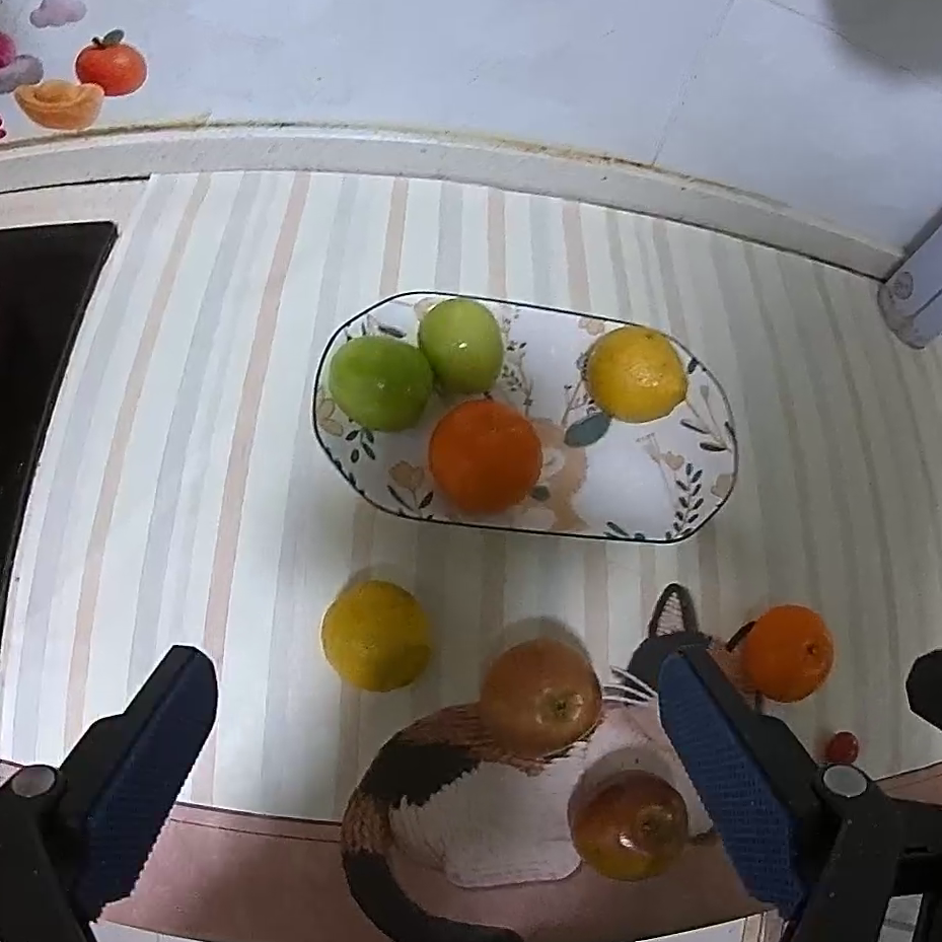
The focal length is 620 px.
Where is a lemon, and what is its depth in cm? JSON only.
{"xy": [376, 629], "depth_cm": 29.9}
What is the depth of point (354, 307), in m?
0.425
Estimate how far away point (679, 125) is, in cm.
41.2
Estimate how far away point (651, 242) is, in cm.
48.4
